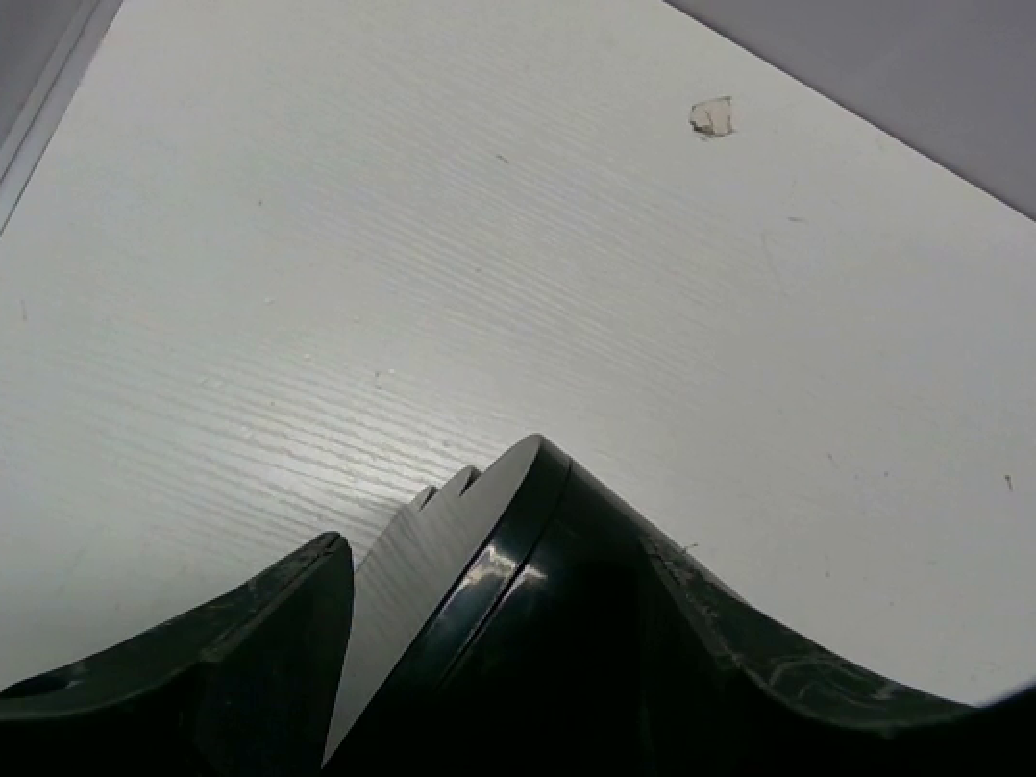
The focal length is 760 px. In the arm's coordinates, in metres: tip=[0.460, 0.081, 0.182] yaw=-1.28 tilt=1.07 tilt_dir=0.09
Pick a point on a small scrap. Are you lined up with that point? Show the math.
Small scrap: pixel (712, 118)
Where the gripper would land if it went straight down: (490, 553)
Offset right in the picture ≈ 0.172 m
Offset up in the picture ≈ 0.238 m
Picture right, in the arm's axes = (cos(yaw), sin(yaw)) = (cos(-1.28), sin(-1.28)) = (0.287, -0.958)
Picture up, in the arm's axes = (-sin(yaw), cos(yaw)) = (0.958, 0.287)
Move = offset right × picture right + offset up × picture up = 0.172 × (0.287, -0.958) + 0.238 × (0.958, 0.287) = (0.277, -0.096) m
Goal = tip + move = (0.460, 0.081) + (0.277, -0.096) = (0.737, -0.015) m
Length of the move = √(0.277² + (-0.096)²) = 0.293 m
Lined up (within 0.02 m)? 0.293 ≥ 0.02, so no
